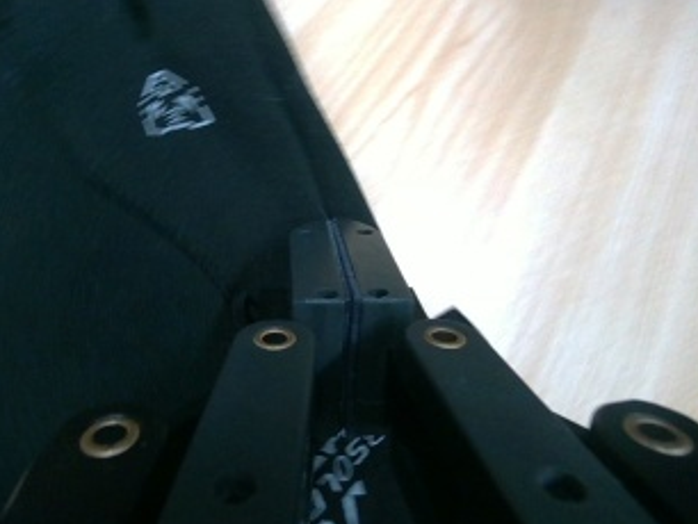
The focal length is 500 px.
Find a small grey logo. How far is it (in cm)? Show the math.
Position in the image: (176, 103)
Endpoints: (137, 107), (202, 95)
Size in the image = sqrt((202 - 137)**2 + (107 - 95)**2) = 66 px
True size ~ 1.5 cm
Distance = focal length * true size / size in the image = 500 * 1.5 / 66 = 11.4 cm
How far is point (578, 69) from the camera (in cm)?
16.3
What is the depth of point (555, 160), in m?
0.149
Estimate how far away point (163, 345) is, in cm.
9.8
